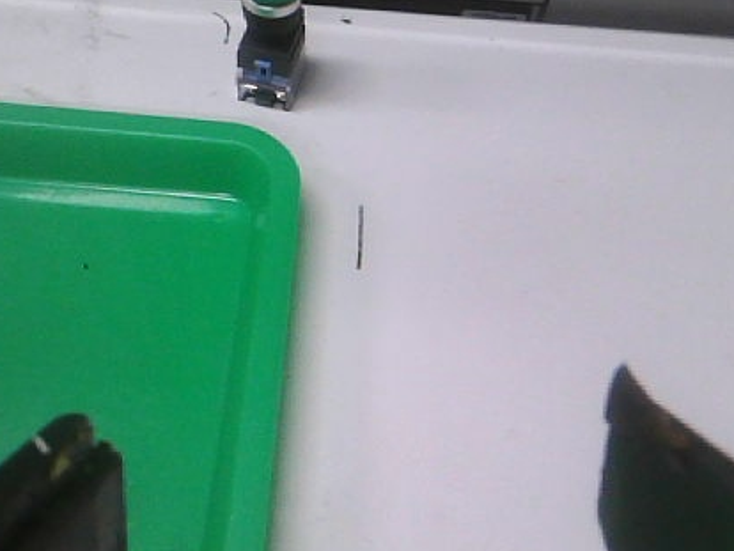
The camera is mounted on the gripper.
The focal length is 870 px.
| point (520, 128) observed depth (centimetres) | 47.0 |
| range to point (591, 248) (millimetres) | 428 |
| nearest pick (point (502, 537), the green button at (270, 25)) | point (502, 537) |
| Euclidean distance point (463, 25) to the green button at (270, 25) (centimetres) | 14.2 |
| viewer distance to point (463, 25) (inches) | 20.1 |
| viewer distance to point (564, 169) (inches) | 18.0 |
